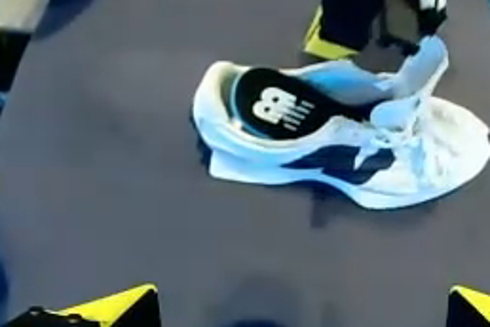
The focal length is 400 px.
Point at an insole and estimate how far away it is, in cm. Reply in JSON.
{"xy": [276, 107], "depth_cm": 33.1}
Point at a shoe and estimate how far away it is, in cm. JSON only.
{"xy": [348, 128], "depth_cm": 31.6}
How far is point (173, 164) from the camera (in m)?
0.39
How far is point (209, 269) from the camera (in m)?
0.36
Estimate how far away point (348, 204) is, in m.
0.39
